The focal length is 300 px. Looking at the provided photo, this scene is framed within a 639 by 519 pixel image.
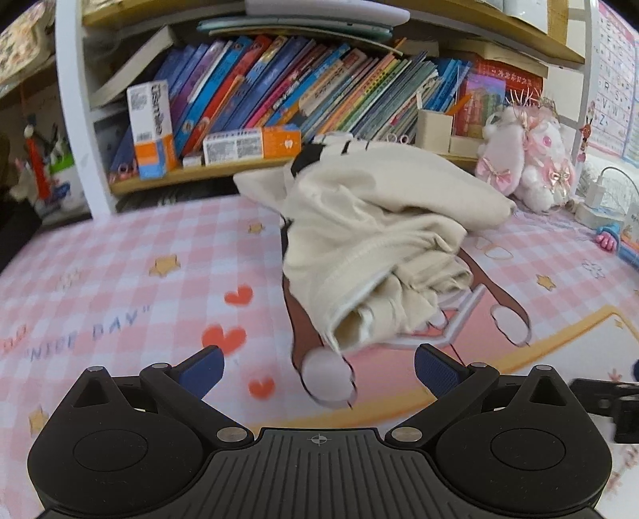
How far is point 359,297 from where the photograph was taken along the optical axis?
0.191m

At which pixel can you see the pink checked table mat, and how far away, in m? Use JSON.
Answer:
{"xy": [119, 288], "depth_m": 0.244}

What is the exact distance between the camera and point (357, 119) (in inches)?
17.39

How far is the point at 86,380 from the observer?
7.1 cm

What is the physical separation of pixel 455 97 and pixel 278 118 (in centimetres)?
31.4

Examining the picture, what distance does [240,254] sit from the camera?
284mm

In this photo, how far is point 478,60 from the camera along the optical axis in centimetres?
39.5

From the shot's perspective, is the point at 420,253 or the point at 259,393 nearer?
the point at 259,393

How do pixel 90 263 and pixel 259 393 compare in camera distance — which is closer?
pixel 259 393

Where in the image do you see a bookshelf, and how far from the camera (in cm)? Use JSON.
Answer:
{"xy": [279, 100], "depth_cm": 39.8}

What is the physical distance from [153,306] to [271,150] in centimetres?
28.0

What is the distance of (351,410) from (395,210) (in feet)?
0.489

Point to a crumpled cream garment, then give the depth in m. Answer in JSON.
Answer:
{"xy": [371, 243], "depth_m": 0.209}

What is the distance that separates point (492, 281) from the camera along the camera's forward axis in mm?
254

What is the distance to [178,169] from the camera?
391 millimetres

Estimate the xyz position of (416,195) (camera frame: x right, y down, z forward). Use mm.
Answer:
(75, -62, 219)

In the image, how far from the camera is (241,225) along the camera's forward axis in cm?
32.9

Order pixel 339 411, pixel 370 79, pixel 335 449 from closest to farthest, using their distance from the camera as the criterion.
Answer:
pixel 335 449, pixel 339 411, pixel 370 79

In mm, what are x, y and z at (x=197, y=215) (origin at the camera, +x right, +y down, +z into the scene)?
(-157, -76, 354)

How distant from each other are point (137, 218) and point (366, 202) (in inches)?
12.67
